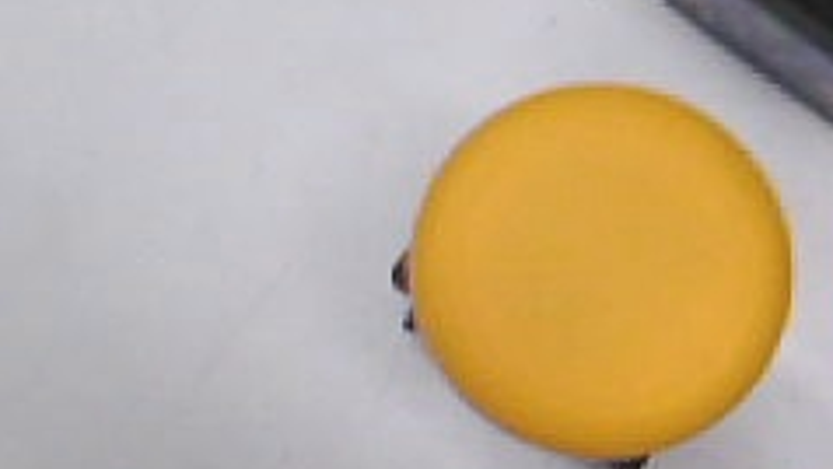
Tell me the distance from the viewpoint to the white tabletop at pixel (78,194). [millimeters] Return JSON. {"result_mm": 243}
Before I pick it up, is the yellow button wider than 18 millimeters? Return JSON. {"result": true}
